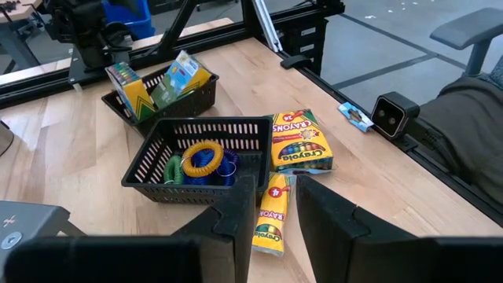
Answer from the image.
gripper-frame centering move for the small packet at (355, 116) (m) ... right by 0.143, then down by 0.037
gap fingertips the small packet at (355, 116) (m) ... 0.315
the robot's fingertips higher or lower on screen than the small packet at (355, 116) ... lower
